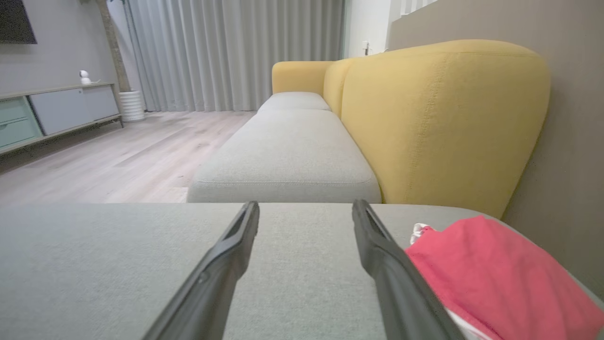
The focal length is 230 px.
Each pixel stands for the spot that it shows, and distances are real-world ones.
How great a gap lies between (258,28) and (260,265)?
3.757 m

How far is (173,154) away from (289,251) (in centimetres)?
187.5

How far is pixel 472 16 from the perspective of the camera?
28.91 inches

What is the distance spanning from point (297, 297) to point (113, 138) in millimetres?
2924

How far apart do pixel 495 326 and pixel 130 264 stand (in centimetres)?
40.4

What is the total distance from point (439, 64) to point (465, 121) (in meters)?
0.136

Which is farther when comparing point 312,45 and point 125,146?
point 312,45

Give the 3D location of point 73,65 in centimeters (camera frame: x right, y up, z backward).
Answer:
(-237.6, 127.9, -228.9)

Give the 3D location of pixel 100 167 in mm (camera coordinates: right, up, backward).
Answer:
(-1450, 151, -1631)

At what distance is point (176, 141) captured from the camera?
220.4 cm

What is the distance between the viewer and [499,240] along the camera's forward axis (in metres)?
0.249

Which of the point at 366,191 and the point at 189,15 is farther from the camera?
the point at 189,15

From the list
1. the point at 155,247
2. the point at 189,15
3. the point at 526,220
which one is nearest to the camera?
the point at 155,247

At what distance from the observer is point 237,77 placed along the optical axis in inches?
136.07

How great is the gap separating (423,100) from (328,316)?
1.638 feet

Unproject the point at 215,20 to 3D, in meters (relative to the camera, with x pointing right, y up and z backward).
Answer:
(-1.177, 2.293, -3.095)

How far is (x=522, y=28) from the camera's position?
0.547 metres

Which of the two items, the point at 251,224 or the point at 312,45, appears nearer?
the point at 251,224

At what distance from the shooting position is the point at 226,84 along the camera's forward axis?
11.466ft

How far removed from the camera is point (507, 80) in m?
0.458

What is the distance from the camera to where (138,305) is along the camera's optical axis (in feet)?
0.811

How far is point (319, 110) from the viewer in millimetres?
1507

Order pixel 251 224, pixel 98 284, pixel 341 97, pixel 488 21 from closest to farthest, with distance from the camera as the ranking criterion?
pixel 251 224
pixel 98 284
pixel 488 21
pixel 341 97
